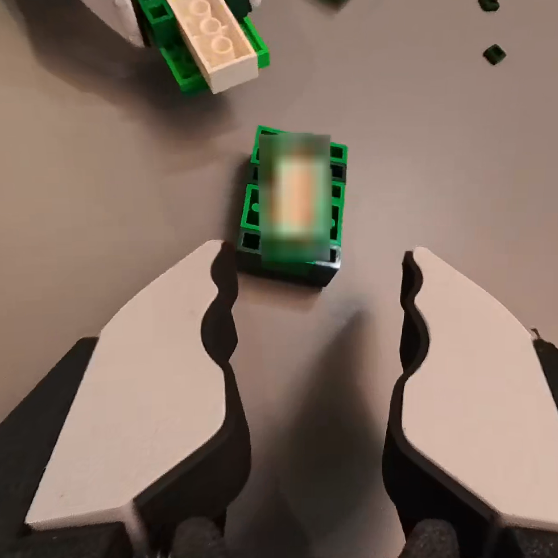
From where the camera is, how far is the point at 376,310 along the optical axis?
159 mm

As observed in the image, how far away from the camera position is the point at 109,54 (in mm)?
177

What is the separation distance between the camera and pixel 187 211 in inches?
6.33

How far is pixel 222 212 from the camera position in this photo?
0.533ft

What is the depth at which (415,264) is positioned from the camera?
11.3cm

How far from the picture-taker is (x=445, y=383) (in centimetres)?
7.9

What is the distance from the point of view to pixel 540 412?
0.237 ft

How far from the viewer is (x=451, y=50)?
8.20 inches

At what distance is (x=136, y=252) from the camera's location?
0.153 meters
